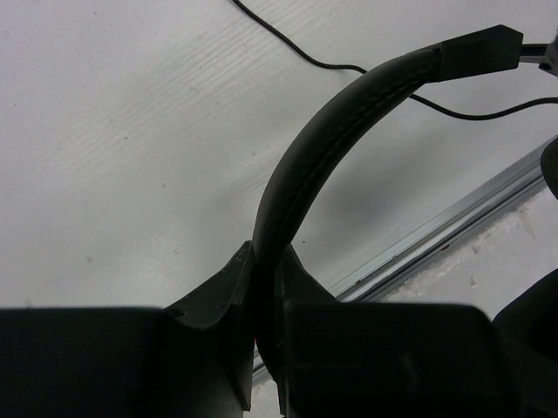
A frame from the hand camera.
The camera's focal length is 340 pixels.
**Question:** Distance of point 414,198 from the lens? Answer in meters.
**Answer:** 0.312 m

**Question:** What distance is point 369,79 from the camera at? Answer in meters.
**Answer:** 0.101 m

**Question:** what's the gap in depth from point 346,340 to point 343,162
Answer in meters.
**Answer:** 0.259 m

